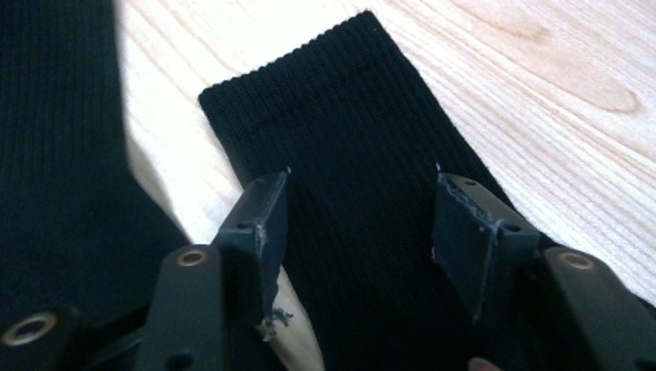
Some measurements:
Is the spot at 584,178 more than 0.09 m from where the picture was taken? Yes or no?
yes

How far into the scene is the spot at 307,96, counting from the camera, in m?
0.11 m or so.

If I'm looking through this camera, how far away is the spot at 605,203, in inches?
4 in or so.

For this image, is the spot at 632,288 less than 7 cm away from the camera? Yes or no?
no

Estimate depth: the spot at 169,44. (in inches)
It's about 5 in away.

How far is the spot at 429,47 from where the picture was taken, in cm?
It's roughly 13 cm from the lens.

